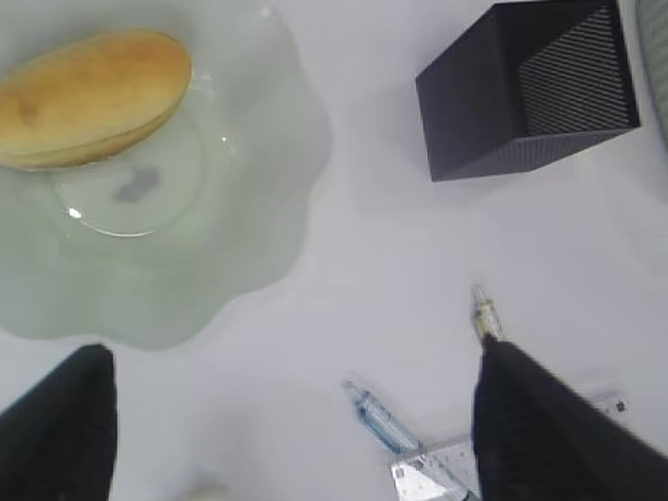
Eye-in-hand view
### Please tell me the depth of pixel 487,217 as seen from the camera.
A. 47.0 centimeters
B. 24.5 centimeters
A

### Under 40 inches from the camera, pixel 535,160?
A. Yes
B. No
A

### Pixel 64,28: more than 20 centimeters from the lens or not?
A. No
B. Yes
B

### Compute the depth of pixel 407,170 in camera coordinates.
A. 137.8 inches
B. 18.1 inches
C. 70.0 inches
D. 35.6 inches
B

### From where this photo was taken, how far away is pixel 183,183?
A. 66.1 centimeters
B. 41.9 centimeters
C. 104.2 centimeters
B

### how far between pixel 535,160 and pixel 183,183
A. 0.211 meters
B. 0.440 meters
A

